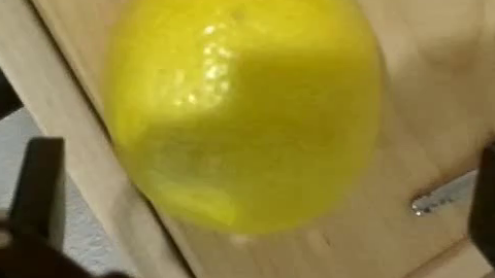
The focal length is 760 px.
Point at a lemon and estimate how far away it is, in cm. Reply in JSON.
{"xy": [240, 96], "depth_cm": 16.2}
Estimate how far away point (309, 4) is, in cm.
16.6
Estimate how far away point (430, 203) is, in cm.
26.4
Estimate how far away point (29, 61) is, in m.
0.24
